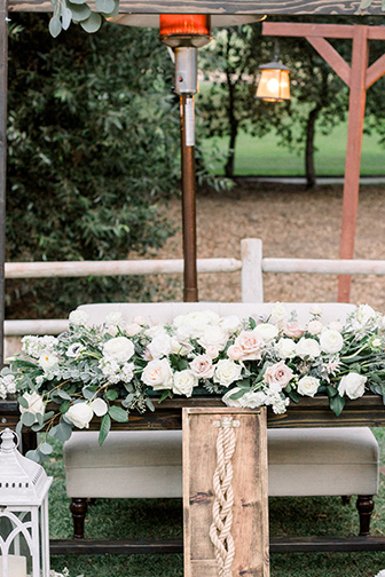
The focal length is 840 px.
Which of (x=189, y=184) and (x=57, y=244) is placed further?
(x=57, y=244)

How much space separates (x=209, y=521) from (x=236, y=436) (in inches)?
10.9

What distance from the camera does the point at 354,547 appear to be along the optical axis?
3061mm

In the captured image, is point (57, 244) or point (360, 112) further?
point (57, 244)

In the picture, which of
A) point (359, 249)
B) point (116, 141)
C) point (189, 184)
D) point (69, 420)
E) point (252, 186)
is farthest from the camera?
point (252, 186)

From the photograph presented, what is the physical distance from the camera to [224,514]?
260 centimetres

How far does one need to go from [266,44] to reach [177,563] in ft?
33.0

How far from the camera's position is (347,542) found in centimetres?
307

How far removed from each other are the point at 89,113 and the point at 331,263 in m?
2.26

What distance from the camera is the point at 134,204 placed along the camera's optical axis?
696 cm

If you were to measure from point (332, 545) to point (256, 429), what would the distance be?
0.73m

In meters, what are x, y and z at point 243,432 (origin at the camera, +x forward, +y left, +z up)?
(2.62, -0.16, -0.45)

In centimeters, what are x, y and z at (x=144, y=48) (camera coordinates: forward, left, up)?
(658, 37, 187)

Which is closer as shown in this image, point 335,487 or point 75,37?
point 335,487

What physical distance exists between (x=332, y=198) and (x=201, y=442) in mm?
11392

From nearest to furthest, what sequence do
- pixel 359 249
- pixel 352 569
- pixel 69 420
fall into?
1. pixel 69 420
2. pixel 352 569
3. pixel 359 249

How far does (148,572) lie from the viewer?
125 inches

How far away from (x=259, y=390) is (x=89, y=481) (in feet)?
3.19

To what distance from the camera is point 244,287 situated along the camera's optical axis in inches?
213

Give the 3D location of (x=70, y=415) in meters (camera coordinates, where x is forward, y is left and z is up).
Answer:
(2.55, 0.37, -0.38)

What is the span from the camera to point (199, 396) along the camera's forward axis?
267 centimetres

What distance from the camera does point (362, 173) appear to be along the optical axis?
54.5 feet

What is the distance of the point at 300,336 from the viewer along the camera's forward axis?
9.02 feet
